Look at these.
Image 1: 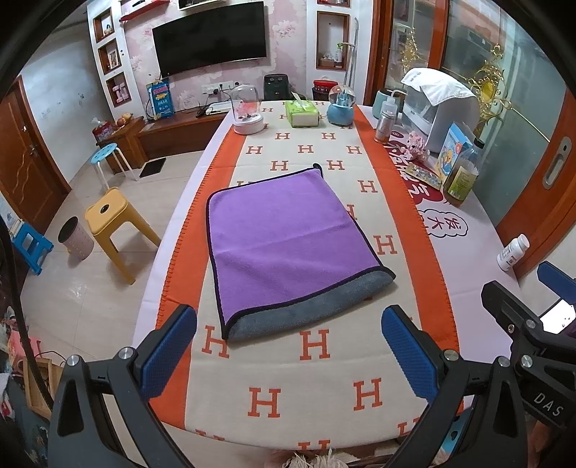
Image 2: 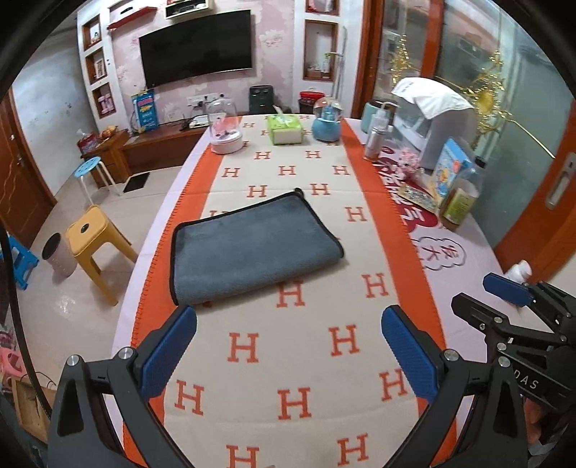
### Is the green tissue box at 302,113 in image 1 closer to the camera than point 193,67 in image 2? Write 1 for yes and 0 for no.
1

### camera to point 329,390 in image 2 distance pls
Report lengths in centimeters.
25.6

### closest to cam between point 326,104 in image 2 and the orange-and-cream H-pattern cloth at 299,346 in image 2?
orange-and-cream H-pattern cloth at 299,346 in image 2

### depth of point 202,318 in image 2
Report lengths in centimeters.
32.1

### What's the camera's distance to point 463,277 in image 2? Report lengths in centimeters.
36.7

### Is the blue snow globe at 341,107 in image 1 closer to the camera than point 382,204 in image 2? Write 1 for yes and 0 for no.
0

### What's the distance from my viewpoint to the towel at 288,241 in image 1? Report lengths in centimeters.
41.0

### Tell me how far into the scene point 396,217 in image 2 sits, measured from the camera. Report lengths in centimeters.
46.8

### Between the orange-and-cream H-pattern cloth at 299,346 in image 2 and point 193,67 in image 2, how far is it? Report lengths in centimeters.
228.8

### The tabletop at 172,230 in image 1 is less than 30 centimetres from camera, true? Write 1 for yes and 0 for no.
0

